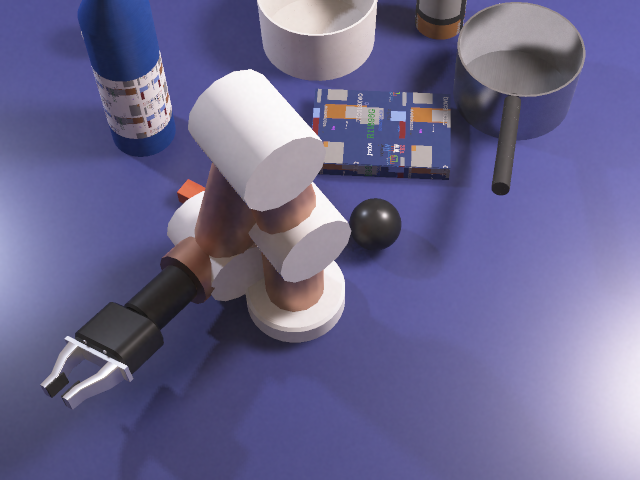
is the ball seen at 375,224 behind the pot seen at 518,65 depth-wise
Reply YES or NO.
NO
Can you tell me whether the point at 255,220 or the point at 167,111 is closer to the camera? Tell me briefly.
Pretty sure it's the point at 255,220.
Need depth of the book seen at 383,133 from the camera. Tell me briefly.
4.7 ft, roughly.
